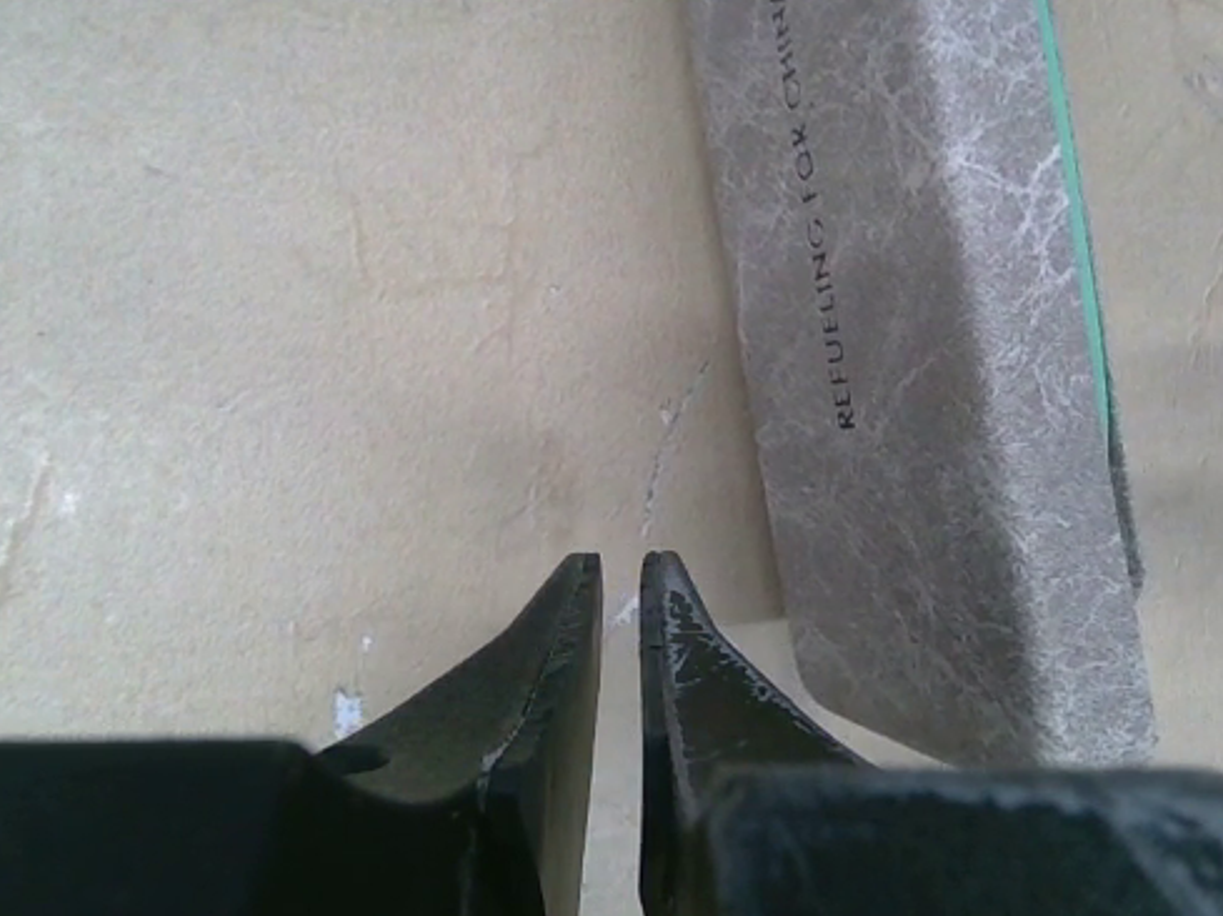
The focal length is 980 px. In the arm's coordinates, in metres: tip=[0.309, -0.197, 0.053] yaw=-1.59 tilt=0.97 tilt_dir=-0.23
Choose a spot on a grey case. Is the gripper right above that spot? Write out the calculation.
Grey case: at (914, 254)
Where the gripper would land: (574, 563)
Error right in the picture ~ 0.026 m
Error up in the picture ~ 0.042 m
Picture right, in the arm's axes = (cos(yaw), sin(yaw)) = (cos(-1.59), sin(-1.59)) = (-0.019, -1.000)
Picture up, in the arm's axes = (-sin(yaw), cos(yaw)) = (1.000, -0.019)
Move = error right * picture right + error up * picture up = 0.026 * (-0.019, -1.000) + 0.042 * (1.000, -0.019) = (0.042, -0.027) m
Goal = tip + move = (0.309, -0.197) + (0.042, -0.027) = (0.351, -0.224) m
Length of the move = sqrt(0.042**2 + (-0.027)**2) = 0.050 m
Lined up (within 0.02 m)? 0.050 >= 0.02, so no
